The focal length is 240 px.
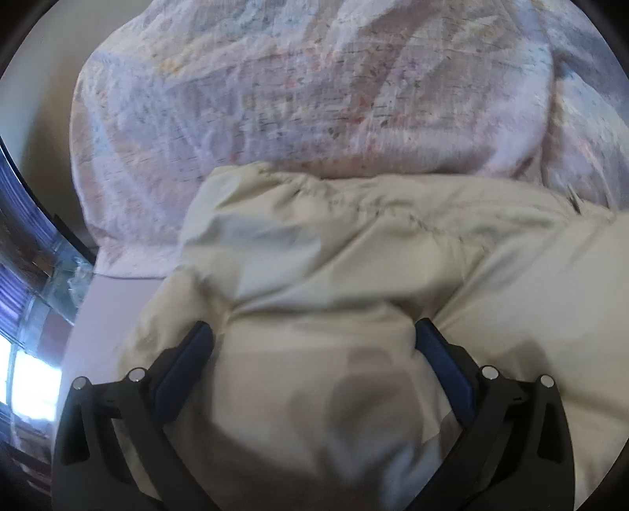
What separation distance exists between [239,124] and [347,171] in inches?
2.97

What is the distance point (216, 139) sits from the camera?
14.2 centimetres

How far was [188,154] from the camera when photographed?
154mm

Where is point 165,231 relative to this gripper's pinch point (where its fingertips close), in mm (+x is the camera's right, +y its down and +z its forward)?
(-149, -60, 80)

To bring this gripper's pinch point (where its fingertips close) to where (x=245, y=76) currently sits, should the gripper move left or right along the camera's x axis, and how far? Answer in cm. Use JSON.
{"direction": "left", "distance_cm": 4.0}

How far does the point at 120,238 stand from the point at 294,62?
0.951ft

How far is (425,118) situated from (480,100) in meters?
0.05

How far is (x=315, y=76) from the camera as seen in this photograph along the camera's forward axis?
10.9cm

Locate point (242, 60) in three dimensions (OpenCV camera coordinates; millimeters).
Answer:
(-43, -119, 106)

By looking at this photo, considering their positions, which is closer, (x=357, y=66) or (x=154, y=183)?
(x=357, y=66)

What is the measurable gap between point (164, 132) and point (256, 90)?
0.09 metres

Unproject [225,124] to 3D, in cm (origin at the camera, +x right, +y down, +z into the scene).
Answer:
(-5.7, -8.6, 13.3)

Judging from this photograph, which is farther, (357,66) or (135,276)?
(135,276)

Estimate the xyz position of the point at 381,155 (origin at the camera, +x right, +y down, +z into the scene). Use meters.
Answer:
(0.041, -0.060, 0.131)

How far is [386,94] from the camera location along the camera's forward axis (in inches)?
4.46

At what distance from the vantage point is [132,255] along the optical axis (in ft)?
0.79

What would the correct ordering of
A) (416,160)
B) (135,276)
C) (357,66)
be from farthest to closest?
(135,276)
(416,160)
(357,66)

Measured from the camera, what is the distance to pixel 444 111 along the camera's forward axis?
0.12 meters

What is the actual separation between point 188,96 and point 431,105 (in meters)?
0.16

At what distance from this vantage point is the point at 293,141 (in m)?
0.13

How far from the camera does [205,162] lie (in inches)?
6.14

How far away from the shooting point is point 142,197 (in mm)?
189

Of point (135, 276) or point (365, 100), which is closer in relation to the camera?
point (365, 100)

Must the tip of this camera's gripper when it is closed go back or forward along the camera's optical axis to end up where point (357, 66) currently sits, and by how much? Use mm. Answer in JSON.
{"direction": "back", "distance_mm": 26}

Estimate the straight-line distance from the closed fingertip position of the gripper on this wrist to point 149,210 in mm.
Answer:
193

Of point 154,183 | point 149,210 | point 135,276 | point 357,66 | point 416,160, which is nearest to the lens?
point 357,66

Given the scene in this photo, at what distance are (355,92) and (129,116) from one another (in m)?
0.19
